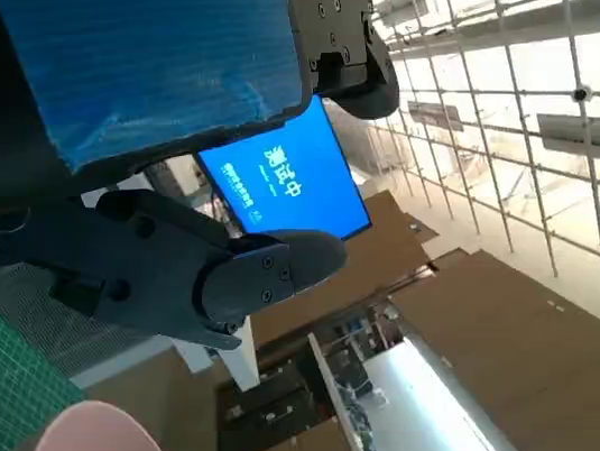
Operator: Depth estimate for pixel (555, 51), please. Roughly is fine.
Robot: roughly 2.92 meters
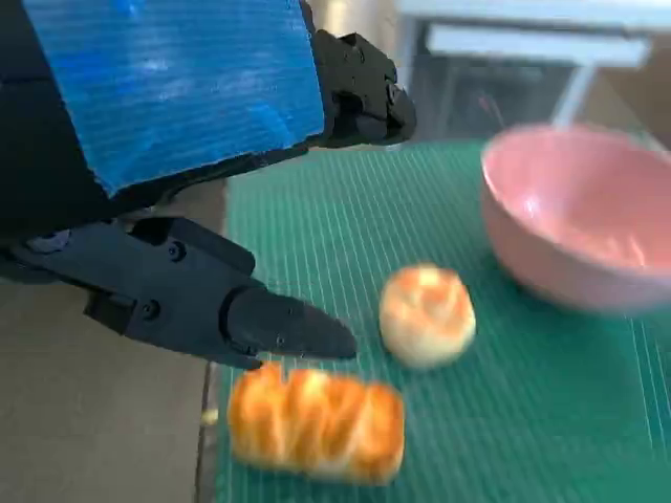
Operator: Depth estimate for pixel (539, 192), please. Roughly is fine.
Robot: roughly 0.43 meters
